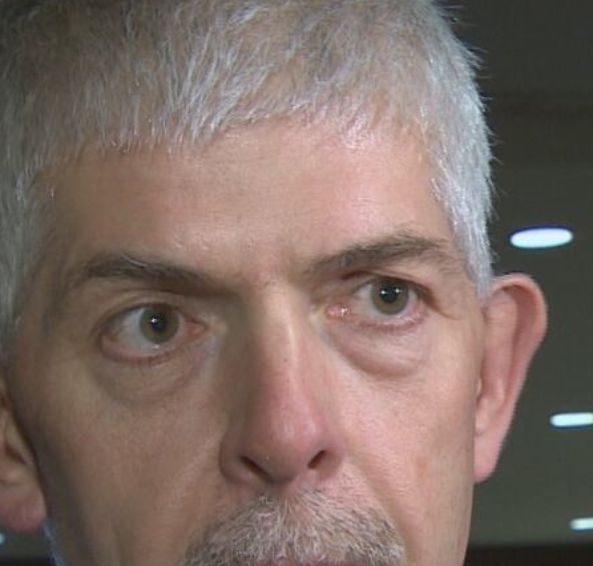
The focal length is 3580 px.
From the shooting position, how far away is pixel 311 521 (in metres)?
1.57

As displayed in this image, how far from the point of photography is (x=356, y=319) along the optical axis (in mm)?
1651

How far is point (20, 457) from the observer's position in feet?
5.79

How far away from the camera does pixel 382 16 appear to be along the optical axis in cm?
173

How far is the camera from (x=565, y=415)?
37.8 feet

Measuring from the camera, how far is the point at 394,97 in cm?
170

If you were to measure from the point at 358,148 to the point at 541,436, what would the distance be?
1047 cm

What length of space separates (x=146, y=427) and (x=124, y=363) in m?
0.04

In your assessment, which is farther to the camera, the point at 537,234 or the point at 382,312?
the point at 537,234

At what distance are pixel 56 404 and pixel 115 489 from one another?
7 cm

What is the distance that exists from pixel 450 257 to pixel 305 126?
0.44 feet

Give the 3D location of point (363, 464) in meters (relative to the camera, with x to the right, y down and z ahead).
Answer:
(0.03, 0.08, 1.61)

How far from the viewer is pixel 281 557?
1.57 m

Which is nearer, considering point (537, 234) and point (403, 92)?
point (403, 92)

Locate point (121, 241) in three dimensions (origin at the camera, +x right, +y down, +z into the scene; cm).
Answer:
(-8, -2, 162)

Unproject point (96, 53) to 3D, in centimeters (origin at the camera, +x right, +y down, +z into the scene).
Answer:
(-9, -11, 168)

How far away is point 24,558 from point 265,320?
15302 mm

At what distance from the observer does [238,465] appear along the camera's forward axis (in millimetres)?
1564

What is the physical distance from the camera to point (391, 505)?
1626 millimetres

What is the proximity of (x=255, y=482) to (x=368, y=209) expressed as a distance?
5.9 inches

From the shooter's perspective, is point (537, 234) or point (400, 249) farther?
point (537, 234)
